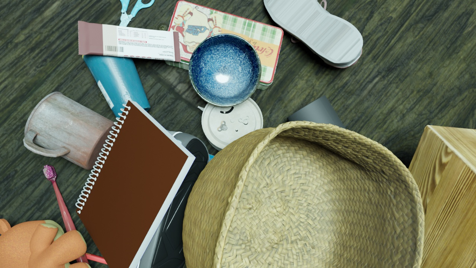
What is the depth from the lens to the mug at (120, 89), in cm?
57.9
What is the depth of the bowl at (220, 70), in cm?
56.2
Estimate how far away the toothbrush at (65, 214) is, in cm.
55.3
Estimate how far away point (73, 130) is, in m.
0.486
